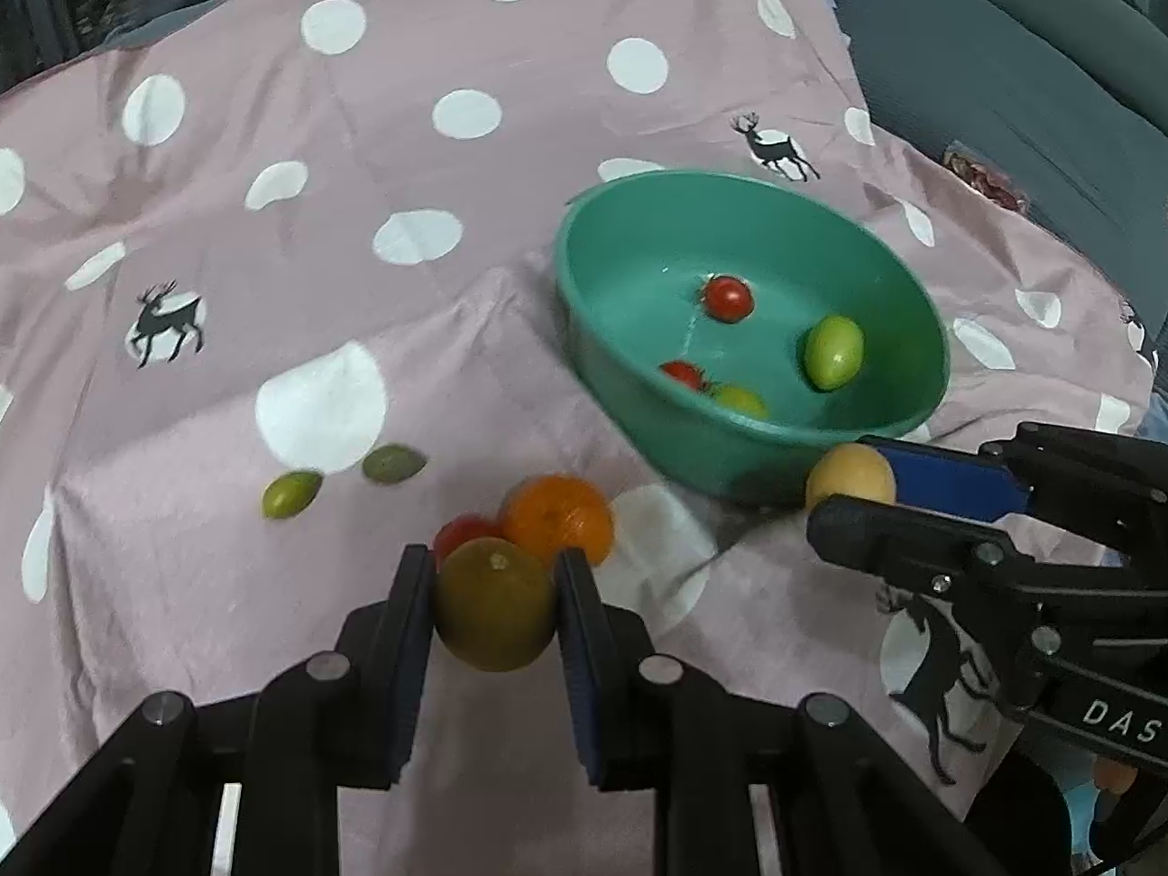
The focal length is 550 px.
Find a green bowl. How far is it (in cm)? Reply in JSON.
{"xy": [637, 252], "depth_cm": 32.3}
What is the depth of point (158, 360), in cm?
32.6
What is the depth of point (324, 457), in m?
0.272
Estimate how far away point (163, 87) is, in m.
0.395
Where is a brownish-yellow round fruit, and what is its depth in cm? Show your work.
Pixel: (492, 594)
Edge pixels: (436, 604), (552, 604)
Apparent size = 552 - 436 = 116 px
Real size ≈ 2.3 cm
Distance from the camera = focal length × real size / apparent size = 550 × 2.3 / 116 = 10.9 cm
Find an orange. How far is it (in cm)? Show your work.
Pixel: (552, 512)
Edge pixels: (500, 524), (611, 518)
Apparent size = √((611 - 500)² + (524 - 518)²) = 111 px
Real size ≈ 4.5 cm
Distance from the camera = focal length × real size / apparent size = 550 × 4.5 / 111 = 22.3 cm
